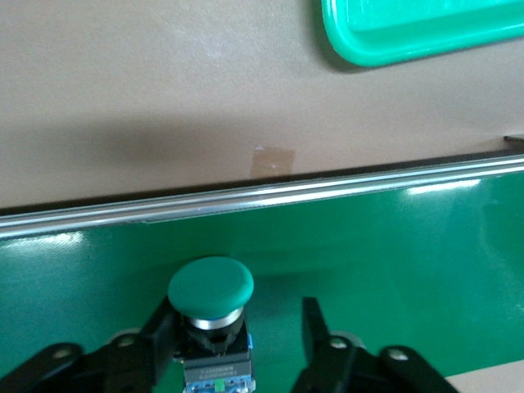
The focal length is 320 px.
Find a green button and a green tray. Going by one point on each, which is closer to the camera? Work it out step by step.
Green button: pixel (211, 286), depth ~ 14.5 cm
Green tray: pixel (373, 33), depth ~ 19.9 cm
Comparison: 14.5 < 19.9
Closer to the camera: green button
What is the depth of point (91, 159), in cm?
20.2
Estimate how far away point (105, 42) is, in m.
0.182
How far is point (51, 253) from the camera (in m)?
0.147
